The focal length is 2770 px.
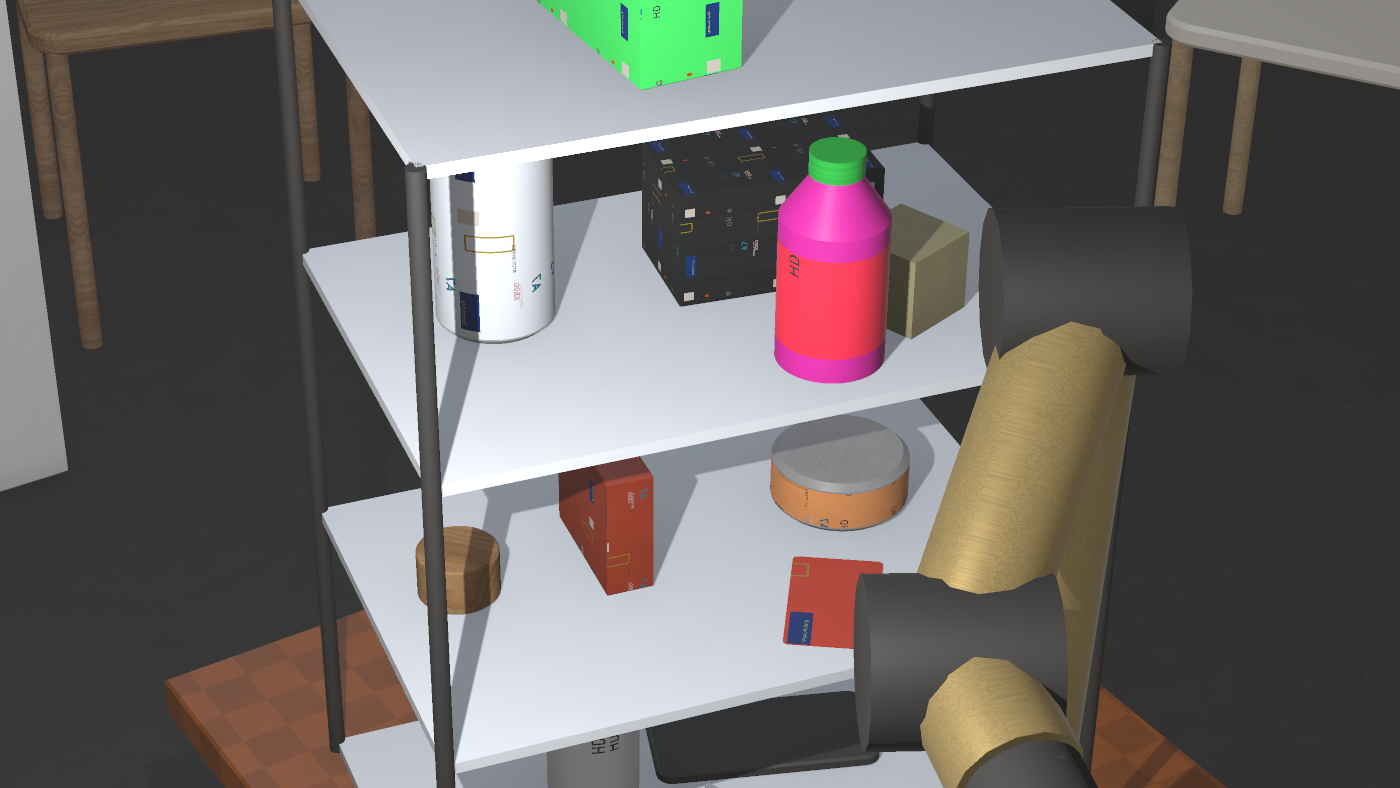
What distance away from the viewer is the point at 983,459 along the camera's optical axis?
4.006 ft

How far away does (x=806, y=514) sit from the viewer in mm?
1676

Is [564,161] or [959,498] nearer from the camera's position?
[959,498]

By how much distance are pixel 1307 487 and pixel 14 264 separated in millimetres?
1601

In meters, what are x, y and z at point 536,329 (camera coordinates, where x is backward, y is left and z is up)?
(-1.515, 0.089, 0.035)

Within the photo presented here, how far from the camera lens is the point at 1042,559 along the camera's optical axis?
3.970 ft

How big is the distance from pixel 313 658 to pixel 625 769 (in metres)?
0.281

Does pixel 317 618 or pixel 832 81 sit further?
pixel 317 618

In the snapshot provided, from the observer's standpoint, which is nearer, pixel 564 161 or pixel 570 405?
pixel 570 405

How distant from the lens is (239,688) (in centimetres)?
184.7

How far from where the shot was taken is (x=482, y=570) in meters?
1.594

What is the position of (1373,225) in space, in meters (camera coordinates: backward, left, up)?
(-4.031, -0.981, 0.245)

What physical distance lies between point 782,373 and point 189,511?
6.601 ft

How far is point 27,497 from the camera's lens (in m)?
3.403

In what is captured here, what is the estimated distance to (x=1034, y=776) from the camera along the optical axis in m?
1.137

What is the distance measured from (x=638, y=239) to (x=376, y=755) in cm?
40.1

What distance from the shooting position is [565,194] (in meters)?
4.085
